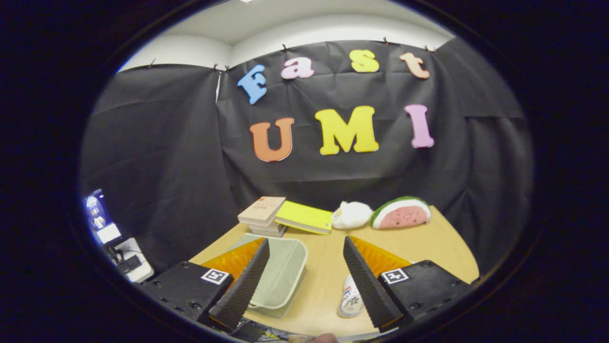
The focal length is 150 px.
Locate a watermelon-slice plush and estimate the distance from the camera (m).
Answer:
(402, 212), 0.555 m

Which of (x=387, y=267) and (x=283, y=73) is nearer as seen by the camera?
(x=387, y=267)

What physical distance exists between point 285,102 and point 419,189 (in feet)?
3.599

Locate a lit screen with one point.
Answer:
[97,214]

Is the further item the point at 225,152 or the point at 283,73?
the point at 225,152

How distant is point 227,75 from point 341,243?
1.687 metres

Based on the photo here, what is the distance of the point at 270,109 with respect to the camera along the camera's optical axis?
0.939m

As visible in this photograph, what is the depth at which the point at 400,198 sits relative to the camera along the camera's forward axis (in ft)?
1.931

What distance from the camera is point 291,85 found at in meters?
0.861

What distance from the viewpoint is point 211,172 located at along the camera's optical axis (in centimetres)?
96.3

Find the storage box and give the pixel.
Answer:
(280,274)

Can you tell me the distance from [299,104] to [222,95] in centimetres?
76.0

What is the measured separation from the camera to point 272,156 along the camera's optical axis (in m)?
0.997

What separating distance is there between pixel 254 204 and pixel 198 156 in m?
0.616

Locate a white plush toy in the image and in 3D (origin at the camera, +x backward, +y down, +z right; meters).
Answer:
[351, 214], at (-0.634, 0.196, 0.187)

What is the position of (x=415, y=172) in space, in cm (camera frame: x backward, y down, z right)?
(-78.8, -1.9, 66.4)

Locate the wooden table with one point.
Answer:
[442, 247]

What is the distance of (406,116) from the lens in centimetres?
72.9

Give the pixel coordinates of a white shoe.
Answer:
(349, 297)

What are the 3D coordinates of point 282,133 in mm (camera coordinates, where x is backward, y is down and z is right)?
(-951, -309, -172)

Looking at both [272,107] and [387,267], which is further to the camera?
[272,107]

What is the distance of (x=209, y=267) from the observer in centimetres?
7.1

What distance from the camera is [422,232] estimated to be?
48.4cm
